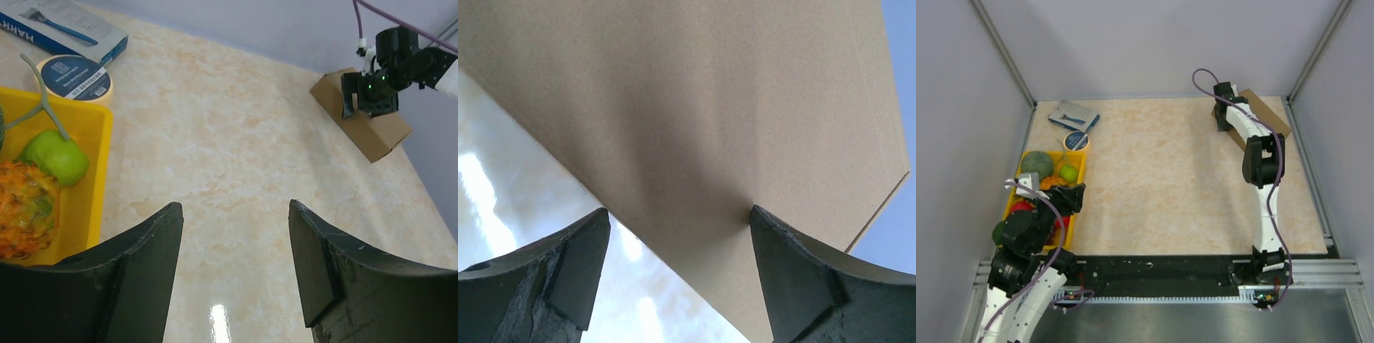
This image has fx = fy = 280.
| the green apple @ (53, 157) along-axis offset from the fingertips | 5.4 in |
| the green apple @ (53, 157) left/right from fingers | 8.4 in to the left |
